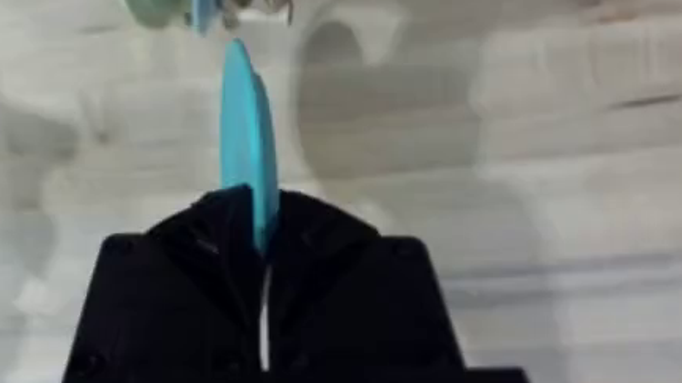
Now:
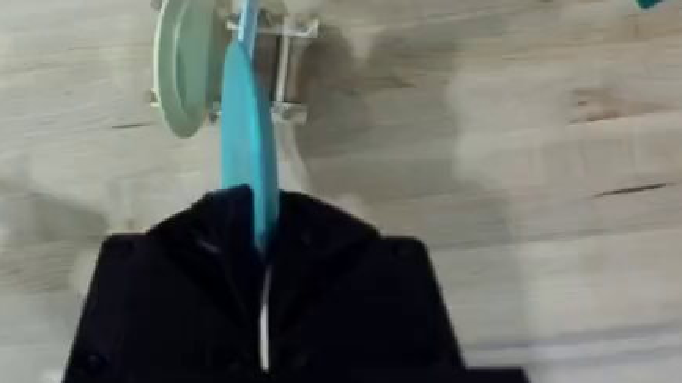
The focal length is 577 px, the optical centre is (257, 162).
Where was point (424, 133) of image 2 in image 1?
[418, 37]
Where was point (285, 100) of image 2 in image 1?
out of view
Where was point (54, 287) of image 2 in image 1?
[24, 206]
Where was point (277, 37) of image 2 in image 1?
out of view
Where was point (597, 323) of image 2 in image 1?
[603, 249]
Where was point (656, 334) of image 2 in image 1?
[667, 261]
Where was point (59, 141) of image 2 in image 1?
[26, 46]
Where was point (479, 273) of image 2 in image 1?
[475, 192]
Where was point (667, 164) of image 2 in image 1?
out of view
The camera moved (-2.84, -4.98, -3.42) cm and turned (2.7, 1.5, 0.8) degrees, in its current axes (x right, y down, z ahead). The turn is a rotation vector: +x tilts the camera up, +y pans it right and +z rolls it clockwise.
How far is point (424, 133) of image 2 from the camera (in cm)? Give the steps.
Same point in image 1: (418, 37)
Lens distortion: small
With the camera's turn undone = (418, 37) rotated by (-2.7, -1.5, -0.8) degrees = (399, 64)
Shift in y = 64 - 133 = -69 px
Pixels from centre = 64 - 162 = -98 px
Depth = (focal length × move down - pixels from centre × move ahead) / shift = (577 × (-4.98) - (-98) × (-3.42)) / (-69) = (-2873.46 - 335.16) / (-69) = -3208.62 / (-69) = 46.5 cm
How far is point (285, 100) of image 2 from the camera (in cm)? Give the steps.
Same point in image 1: out of view, so can't triangulate
Estimated depth ≈ 46.9 cm
